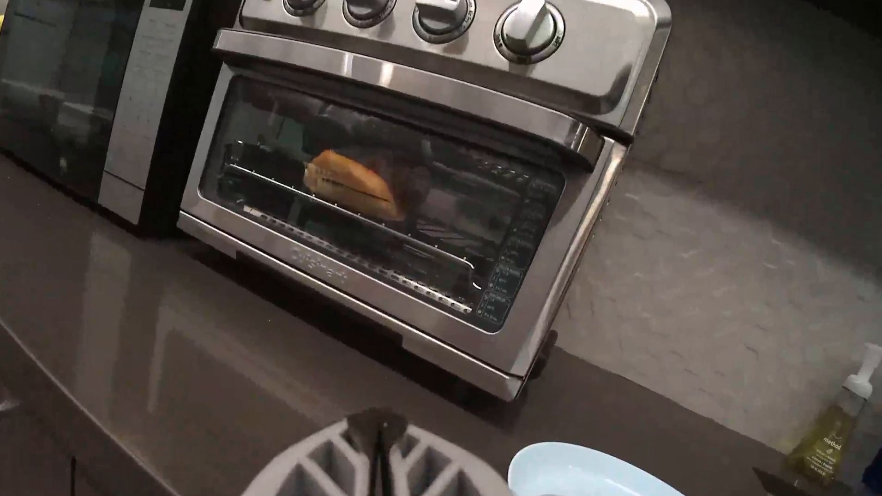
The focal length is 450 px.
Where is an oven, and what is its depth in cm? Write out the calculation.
Location: (435, 200)
Edge pixels: (325, 295), (465, 33)
Apparent span = √((465 - 325)² + (295 - 33)²) = 297 px
Real span ≈ 24.0 cm
Depth = focal length · real span / apparent span = 450 · 24.0 / 297 = 36.4 cm
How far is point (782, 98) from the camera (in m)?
0.510
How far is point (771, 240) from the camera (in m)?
0.539
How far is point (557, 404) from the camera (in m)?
0.454
